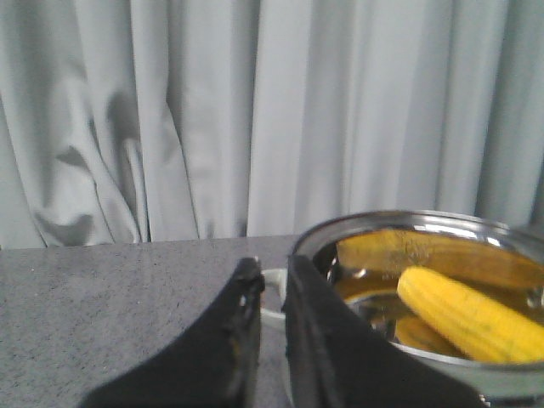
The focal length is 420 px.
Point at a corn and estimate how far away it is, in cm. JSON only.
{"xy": [491, 333], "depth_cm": 32.5}
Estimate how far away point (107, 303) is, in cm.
54.0
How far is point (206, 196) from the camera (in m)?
0.705
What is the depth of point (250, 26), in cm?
62.8
